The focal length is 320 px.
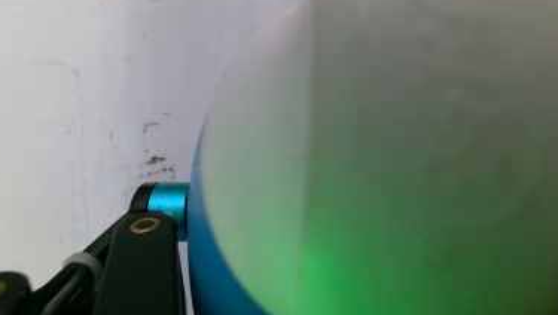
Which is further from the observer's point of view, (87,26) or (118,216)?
(87,26)

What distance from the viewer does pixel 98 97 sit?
30.3cm

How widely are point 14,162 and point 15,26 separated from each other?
14.1 centimetres

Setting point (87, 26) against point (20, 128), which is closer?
point (20, 128)

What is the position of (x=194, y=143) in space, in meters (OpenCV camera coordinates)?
(-0.075, -0.012, 0.289)

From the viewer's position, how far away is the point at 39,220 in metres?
0.275

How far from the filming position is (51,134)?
0.295m

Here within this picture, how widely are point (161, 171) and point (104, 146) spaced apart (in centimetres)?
5.7

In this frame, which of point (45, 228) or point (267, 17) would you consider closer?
point (45, 228)

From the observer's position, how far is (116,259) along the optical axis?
0.222 feet

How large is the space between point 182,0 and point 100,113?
138 mm

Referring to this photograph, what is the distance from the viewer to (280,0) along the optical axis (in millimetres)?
325

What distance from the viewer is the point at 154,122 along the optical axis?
0.295 m

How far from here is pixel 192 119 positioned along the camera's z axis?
294 millimetres

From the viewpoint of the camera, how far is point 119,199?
277 mm

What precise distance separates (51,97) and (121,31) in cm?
8.9

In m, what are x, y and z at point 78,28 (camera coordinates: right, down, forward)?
(-0.197, -0.126, 0.324)
